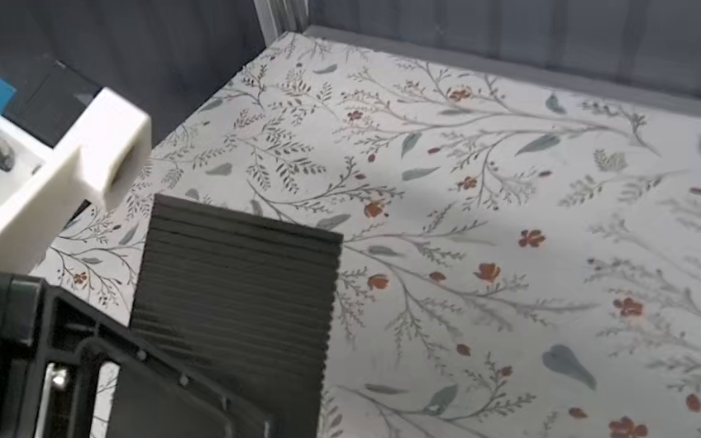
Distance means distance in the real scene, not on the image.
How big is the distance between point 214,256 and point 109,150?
0.164ft

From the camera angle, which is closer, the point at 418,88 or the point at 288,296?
the point at 288,296

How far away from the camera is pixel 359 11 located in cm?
72.7

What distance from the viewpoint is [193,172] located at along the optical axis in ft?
1.972

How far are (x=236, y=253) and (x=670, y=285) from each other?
1.110ft

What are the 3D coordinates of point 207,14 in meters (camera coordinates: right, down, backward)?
(-0.177, -0.237, -0.693)

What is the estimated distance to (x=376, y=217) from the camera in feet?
1.685

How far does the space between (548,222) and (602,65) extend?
18.5cm

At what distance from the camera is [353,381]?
0.411 m

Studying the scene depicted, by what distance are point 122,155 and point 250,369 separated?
8.1 cm

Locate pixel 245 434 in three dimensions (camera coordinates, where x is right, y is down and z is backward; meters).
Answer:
(-0.031, 0.061, -0.165)

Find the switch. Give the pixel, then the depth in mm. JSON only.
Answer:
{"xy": [233, 311], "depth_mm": 178}

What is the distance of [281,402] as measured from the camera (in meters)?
0.175

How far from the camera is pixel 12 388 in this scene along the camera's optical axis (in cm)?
13.0

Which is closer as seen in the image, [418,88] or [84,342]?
[84,342]

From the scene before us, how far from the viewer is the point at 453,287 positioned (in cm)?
45.5

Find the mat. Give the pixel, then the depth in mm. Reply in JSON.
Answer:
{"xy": [595, 226], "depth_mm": 474}

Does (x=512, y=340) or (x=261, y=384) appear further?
(x=512, y=340)

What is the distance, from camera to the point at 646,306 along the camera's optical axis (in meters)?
0.427
